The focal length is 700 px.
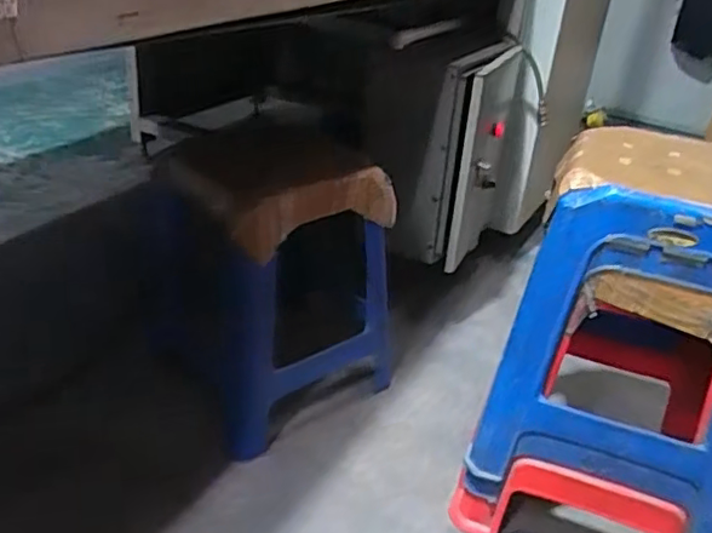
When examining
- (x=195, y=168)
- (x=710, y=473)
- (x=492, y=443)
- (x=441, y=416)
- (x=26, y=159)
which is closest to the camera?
(x=710, y=473)

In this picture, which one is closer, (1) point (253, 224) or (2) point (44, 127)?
(1) point (253, 224)

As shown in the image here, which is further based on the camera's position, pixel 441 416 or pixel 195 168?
pixel 441 416

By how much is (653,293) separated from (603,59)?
201.5 centimetres

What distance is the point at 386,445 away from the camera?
3.544ft

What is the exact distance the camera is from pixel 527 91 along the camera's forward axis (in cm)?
134.1

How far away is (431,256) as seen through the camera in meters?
1.296

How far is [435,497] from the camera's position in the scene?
39.25 inches

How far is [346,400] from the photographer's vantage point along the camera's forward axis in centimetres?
117.1

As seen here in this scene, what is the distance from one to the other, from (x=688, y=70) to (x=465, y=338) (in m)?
1.513

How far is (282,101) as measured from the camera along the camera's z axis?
2198 mm

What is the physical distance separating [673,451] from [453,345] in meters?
0.532

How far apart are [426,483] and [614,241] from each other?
47.1cm

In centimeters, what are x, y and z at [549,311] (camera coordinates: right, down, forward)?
(22.7, 5.3, 81.8)

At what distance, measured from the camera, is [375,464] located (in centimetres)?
104.5

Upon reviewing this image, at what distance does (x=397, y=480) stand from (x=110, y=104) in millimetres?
1854

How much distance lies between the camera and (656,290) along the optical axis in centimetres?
75.2

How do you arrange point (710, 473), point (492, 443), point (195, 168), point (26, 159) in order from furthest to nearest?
point (26, 159) → point (195, 168) → point (492, 443) → point (710, 473)

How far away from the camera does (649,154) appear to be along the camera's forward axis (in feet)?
2.731

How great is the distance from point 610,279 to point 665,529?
32.7cm

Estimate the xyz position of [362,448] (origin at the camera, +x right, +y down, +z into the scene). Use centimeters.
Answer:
(1.0, 28.1, 107.2)

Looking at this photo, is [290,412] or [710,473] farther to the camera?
[290,412]

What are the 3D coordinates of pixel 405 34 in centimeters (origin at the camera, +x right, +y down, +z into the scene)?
(8.5, -40.0, 120.0)
